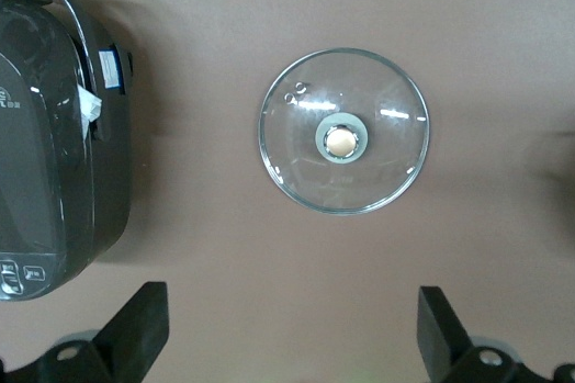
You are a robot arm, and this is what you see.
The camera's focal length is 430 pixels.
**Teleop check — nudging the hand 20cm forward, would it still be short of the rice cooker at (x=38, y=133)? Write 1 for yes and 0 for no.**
1

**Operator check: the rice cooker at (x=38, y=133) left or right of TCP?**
Left

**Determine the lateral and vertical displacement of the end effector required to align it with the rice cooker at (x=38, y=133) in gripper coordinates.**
Left 27.4cm; up 5.4cm

